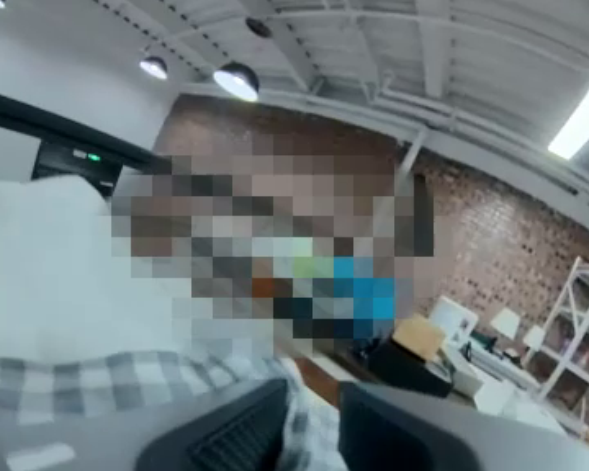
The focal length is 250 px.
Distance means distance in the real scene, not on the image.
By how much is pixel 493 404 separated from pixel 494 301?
2.00 metres

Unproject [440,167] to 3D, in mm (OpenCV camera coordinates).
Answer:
(1631, -799, 2516)

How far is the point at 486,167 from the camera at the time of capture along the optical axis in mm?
2239

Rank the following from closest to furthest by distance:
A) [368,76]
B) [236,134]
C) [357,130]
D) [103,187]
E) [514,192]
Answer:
[514,192]
[368,76]
[357,130]
[236,134]
[103,187]

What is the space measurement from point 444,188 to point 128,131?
640.2 cm

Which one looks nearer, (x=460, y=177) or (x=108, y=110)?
(x=460, y=177)

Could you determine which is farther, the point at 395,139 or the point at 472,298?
the point at 395,139

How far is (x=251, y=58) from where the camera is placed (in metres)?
3.83

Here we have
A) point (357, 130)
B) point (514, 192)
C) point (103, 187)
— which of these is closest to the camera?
point (514, 192)

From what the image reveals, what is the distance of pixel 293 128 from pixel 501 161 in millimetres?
2777

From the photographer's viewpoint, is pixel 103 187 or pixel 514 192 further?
pixel 103 187

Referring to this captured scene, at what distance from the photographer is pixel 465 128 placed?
2136mm

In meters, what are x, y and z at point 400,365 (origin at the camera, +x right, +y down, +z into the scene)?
(0.251, 0.307, 0.509)

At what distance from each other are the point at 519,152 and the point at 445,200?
2.988 feet

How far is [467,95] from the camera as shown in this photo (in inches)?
84.48

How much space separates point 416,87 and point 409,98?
1.536 feet

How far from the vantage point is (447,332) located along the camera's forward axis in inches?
36.50

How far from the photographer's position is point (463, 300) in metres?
2.17

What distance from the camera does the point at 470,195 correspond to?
2.31 m

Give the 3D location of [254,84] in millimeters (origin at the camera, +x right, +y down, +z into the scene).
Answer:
(-424, -1576, 2409)

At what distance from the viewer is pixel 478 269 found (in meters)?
2.16

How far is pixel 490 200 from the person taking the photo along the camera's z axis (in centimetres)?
220.4

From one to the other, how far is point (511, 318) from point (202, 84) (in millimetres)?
6416
